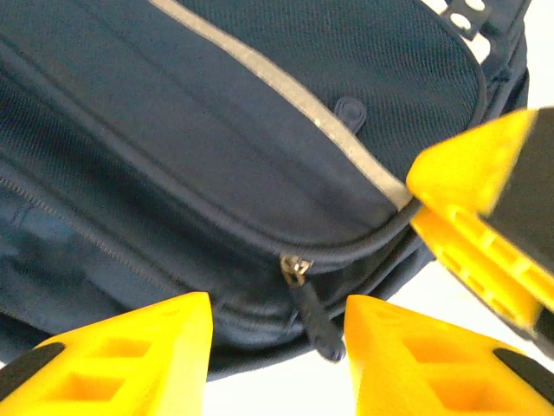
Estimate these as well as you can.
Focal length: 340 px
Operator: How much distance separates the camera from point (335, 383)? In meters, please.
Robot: 0.262 m
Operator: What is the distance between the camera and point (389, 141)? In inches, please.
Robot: 6.5 in
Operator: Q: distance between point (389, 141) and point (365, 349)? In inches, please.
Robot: 4.6 in
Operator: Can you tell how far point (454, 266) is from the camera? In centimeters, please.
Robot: 13.6 cm
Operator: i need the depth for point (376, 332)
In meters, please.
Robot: 0.070 m
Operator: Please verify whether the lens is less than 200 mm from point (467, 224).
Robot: yes
